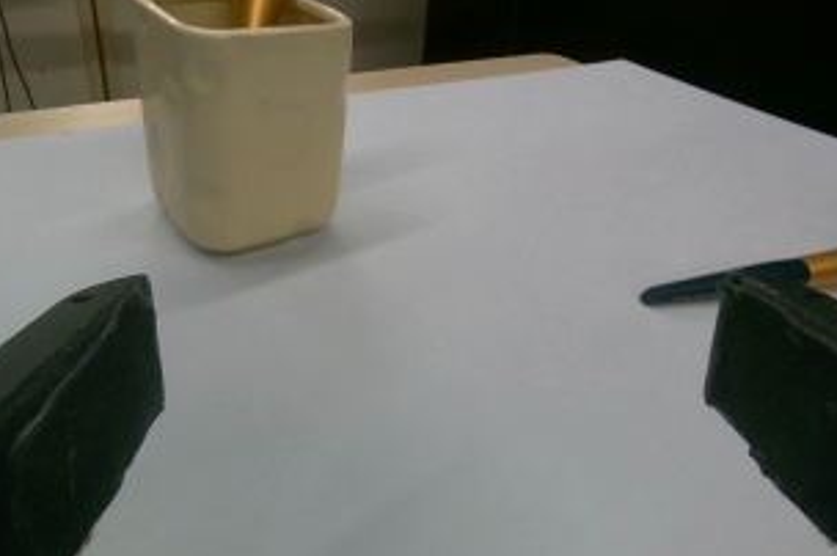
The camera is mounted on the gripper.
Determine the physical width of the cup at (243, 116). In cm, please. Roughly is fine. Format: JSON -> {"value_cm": 9}
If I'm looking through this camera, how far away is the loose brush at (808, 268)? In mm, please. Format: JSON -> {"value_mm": 315}
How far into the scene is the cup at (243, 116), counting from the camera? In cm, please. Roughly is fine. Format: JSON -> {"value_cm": 25}
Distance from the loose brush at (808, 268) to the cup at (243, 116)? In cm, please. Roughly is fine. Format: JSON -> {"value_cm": 30}
